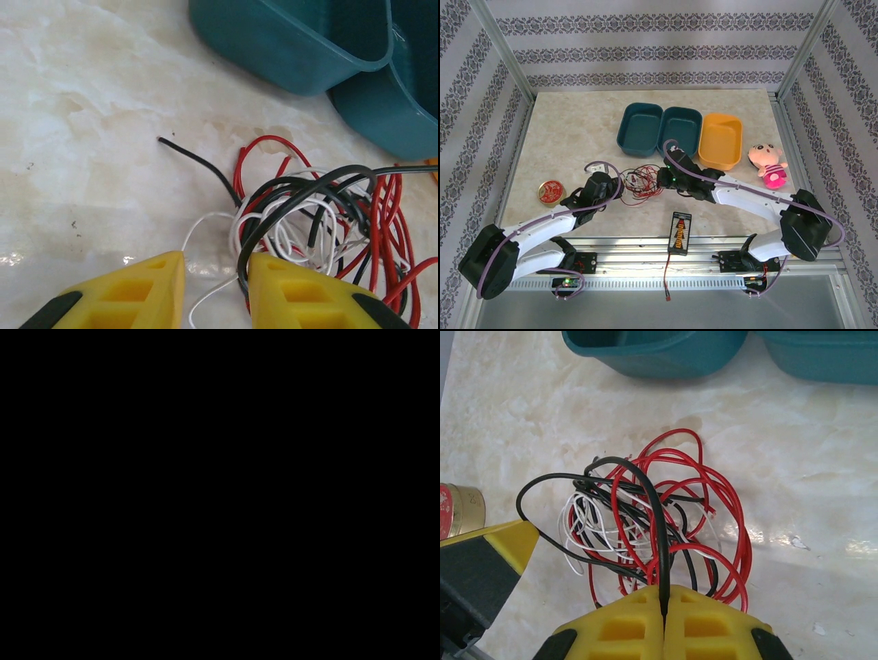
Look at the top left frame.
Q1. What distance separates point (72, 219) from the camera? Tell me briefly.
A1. Roughly 13.7 cm from the viewpoint.

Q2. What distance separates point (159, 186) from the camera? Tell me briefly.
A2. Estimated at 16.3 cm.

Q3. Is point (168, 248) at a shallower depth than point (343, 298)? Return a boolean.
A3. False

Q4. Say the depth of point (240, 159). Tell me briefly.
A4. 19.4 cm or so.

